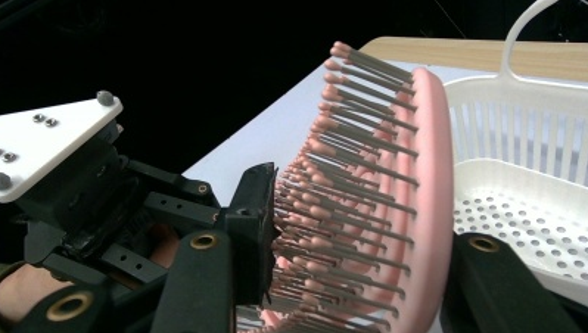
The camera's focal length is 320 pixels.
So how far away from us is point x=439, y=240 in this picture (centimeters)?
Its depth is about 6.2 cm.
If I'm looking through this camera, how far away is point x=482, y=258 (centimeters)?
The camera is 6.3 cm from point x=482, y=258.
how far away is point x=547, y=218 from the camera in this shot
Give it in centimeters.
Close to 21.6 cm.
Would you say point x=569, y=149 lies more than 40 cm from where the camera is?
no
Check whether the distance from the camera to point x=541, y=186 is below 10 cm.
no
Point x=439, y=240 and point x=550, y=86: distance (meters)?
The distance is about 0.167 m.
